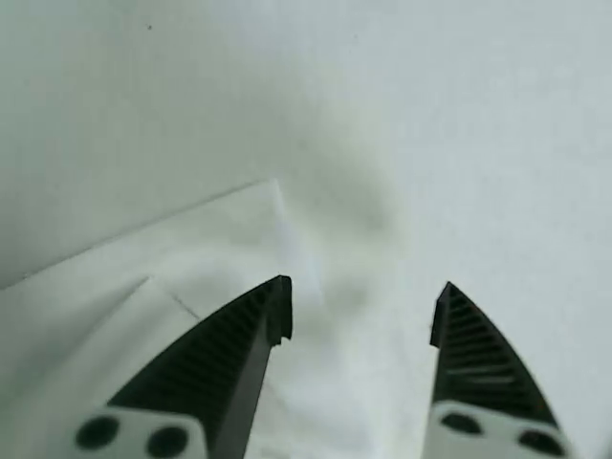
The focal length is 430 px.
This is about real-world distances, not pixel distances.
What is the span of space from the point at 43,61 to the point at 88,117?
23 mm

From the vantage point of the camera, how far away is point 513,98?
0.473 ft

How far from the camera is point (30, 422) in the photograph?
15.6cm

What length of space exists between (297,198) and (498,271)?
2.93 inches

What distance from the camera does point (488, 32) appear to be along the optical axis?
0.142 m

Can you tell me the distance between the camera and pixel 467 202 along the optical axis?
0.486ft

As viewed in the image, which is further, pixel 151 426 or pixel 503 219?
pixel 503 219

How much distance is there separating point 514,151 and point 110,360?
159 millimetres

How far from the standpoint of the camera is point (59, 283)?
0.152 meters

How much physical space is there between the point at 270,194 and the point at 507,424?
0.099 metres

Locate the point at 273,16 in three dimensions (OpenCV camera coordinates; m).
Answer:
(-0.014, -0.069, 0.141)

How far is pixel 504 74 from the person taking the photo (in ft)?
0.470

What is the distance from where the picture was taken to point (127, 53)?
142 mm

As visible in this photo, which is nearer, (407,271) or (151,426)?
(151,426)

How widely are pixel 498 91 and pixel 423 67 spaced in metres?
0.026

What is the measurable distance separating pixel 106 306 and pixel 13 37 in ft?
0.312

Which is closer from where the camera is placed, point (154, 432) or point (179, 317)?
point (154, 432)

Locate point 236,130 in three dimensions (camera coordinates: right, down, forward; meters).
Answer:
(-0.026, -0.033, 0.145)

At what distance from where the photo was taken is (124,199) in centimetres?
14.8

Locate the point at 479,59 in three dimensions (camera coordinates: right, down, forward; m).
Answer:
(0.054, -0.056, 0.143)

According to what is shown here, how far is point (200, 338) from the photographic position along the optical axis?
103 mm
